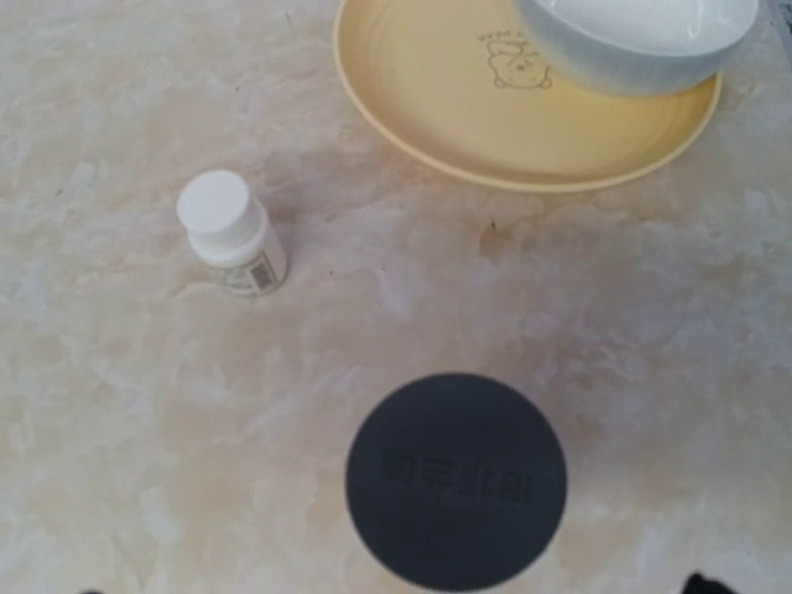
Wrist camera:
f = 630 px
<question>If this image were a map with north pointing down, which of the small white bottle at 227,223 or the lid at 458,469 would lie further north?</question>
<answer>The lid.</answer>
<question>With y measured downward from the top of the image, whose center has the lower y number, the lid or the small white bottle at 227,223?</question>
<answer>The small white bottle.</answer>
<question>If a robot asked for the leftmost of the lid and the small white bottle at 227,223 picked the lid, did it make a mistake?</question>
<answer>Yes.</answer>
<question>Which way should the camera turn, left or right, for the white bowl at 616,46 to still be visible after whatever is at the centre of the current view has left the frame?</question>
<answer>Right.</answer>
<question>Rotate the picture 270 degrees clockwise. Does the lid end up above or below the small white bottle at 227,223?</question>
<answer>Above.</answer>
<question>If depth keying removed only the more distant of the small white bottle at 227,223 and the lid, would the lid stay in the picture?</question>
<answer>Yes.</answer>
